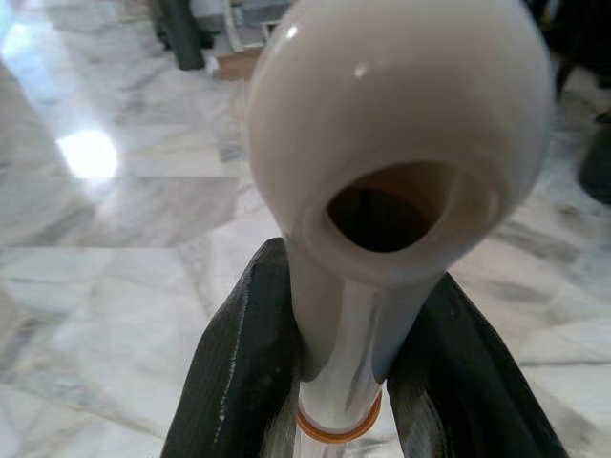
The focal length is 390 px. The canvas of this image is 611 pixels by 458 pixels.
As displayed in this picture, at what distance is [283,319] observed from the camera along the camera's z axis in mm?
67

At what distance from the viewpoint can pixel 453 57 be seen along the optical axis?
7.4 cm

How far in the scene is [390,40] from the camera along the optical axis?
7.3cm

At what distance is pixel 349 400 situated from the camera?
0.286 ft

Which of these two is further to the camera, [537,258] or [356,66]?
[537,258]

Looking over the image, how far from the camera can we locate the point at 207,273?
100.3 cm

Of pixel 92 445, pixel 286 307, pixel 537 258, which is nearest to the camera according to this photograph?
pixel 286 307

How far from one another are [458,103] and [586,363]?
988 mm

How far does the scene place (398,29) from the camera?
73 mm

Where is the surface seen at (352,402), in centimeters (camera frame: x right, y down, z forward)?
(1.0, 4.0, 8.8)

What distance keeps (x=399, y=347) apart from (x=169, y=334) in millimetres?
915

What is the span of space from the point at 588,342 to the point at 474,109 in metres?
1.007

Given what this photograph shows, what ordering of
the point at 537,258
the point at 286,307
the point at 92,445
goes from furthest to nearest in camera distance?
the point at 537,258 > the point at 92,445 > the point at 286,307

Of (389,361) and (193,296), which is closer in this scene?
(389,361)

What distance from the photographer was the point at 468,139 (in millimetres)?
80

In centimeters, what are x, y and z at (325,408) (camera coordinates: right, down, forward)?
(0.3, 4.3, 9.2)

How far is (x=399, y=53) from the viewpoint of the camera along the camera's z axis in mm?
73

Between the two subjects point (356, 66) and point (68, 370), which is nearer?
point (356, 66)

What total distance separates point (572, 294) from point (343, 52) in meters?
1.071

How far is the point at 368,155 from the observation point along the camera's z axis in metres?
0.082

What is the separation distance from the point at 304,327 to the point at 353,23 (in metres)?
0.059

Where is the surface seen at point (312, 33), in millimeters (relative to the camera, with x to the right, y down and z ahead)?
(0, -40, 80)
